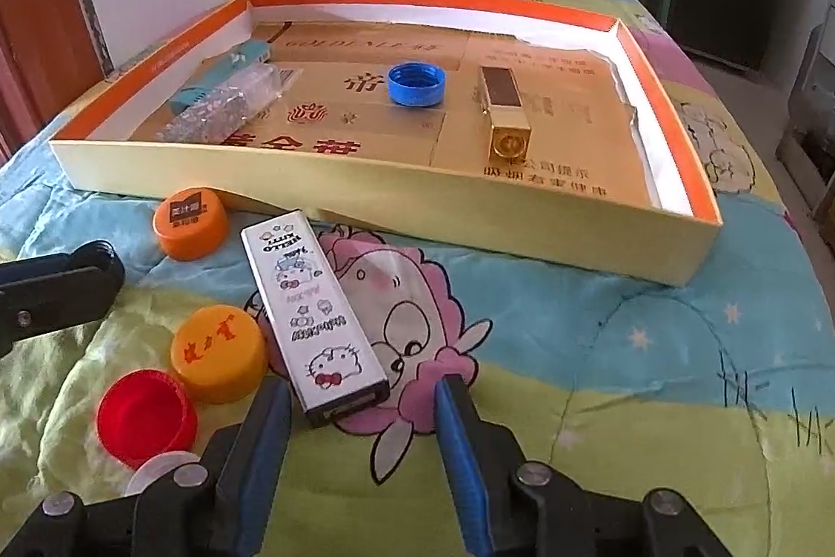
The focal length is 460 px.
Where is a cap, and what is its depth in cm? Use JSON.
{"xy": [220, 352], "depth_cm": 13.0}
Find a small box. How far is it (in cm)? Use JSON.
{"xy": [331, 362], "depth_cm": 12.7}
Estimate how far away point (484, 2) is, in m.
0.285
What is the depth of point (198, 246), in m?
0.167
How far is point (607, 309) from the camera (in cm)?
14.2
